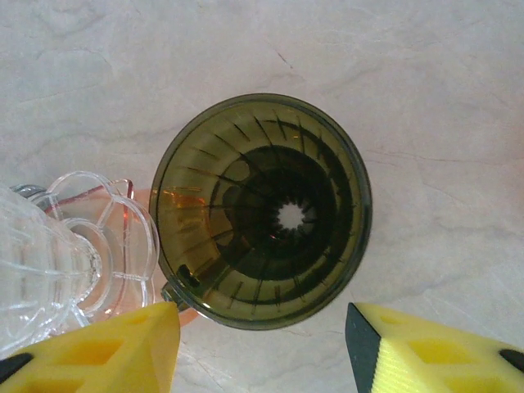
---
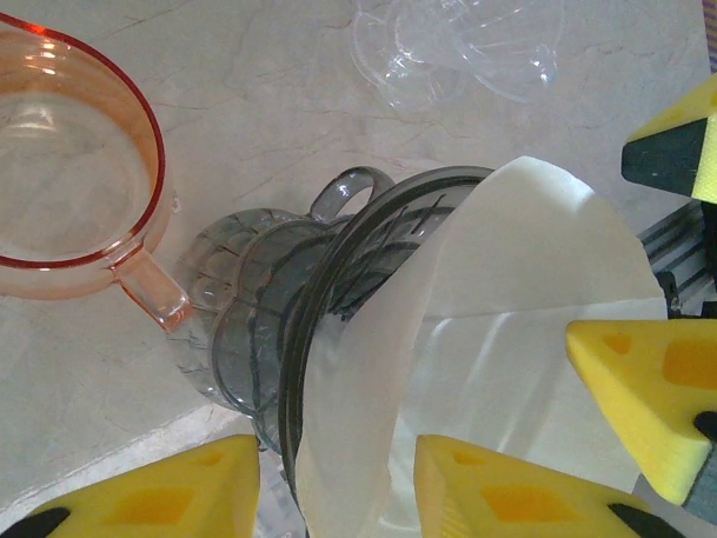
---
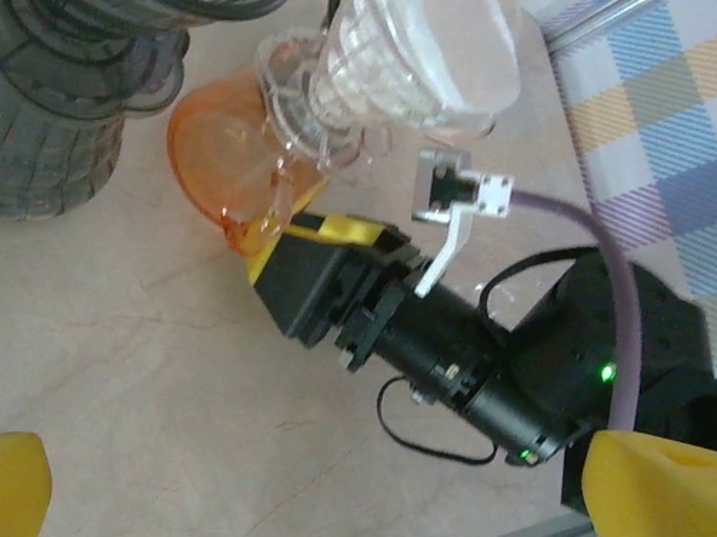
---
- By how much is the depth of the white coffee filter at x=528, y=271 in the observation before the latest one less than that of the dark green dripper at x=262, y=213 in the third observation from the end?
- 8.6cm
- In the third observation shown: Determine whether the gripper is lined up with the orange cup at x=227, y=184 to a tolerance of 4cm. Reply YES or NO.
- NO
